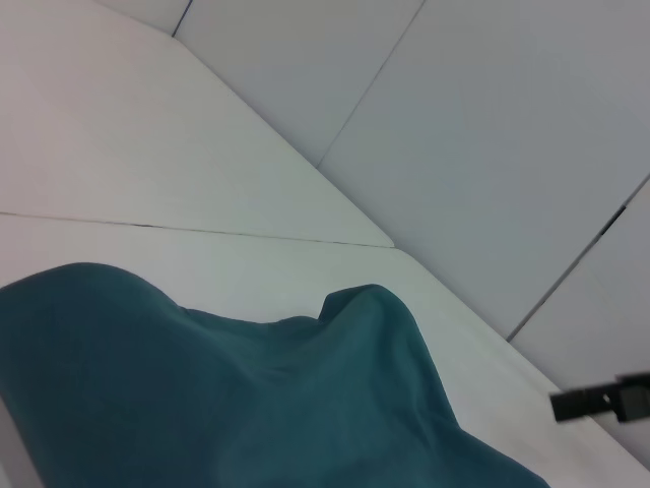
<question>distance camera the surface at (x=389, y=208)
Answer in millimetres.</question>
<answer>893</answer>
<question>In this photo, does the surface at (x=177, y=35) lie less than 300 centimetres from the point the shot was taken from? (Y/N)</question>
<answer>Y</answer>
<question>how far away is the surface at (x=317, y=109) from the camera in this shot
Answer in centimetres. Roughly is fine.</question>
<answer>96</answer>
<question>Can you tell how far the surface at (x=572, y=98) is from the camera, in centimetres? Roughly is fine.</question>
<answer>76</answer>
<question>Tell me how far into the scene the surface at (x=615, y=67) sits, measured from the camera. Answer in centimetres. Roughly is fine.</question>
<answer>73</answer>
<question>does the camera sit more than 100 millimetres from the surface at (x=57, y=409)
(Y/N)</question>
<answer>Y</answer>
